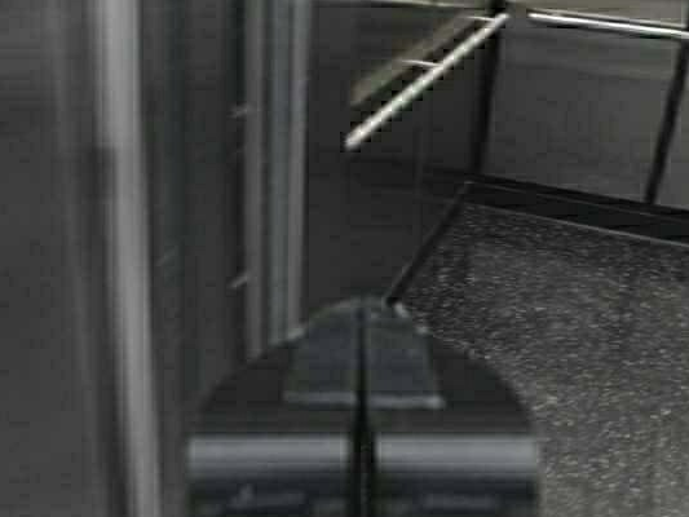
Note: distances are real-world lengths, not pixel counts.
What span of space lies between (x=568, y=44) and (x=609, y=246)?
19.23 inches

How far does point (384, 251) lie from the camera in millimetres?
1572

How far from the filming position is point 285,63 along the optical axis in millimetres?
386

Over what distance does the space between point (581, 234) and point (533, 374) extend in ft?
2.197

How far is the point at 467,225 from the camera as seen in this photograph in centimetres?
214.0

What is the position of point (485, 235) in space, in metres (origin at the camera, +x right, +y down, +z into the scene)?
(0.344, -0.055, 2.092)

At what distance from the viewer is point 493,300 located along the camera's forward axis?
5.915ft

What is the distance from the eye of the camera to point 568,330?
1706mm

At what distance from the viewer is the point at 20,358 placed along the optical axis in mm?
440

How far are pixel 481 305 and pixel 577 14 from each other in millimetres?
716

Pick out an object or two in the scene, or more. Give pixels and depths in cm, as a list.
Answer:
- door post (119,213): 43.7 cm
- floor (630,345): 165.9 cm

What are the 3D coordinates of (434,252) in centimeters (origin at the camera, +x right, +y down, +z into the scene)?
(21.0, -1.3, 198.7)

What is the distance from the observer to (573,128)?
2.061 meters

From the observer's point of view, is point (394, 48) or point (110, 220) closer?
point (110, 220)

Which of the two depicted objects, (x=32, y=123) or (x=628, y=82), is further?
(x=628, y=82)

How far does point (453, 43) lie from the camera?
1702 millimetres

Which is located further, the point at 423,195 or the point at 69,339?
the point at 423,195

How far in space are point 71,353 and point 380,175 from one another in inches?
39.77
